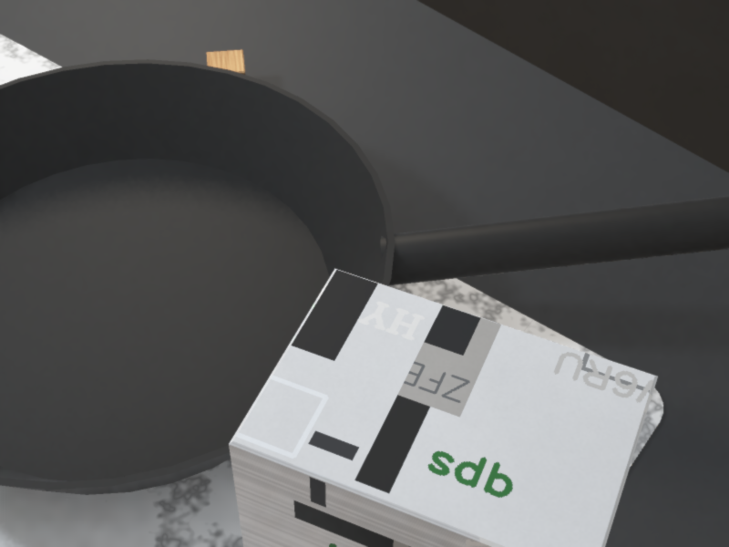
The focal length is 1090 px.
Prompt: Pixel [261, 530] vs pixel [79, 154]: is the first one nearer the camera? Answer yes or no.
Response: yes

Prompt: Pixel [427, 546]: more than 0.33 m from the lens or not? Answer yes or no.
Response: no

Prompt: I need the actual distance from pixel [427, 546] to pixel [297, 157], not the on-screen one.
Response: around 0.295 m

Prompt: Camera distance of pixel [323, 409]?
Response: around 0.263 m

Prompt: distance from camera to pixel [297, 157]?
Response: around 0.519 m

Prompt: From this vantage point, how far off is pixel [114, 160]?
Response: around 0.546 m

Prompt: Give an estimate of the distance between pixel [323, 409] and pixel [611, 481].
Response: around 0.070 m

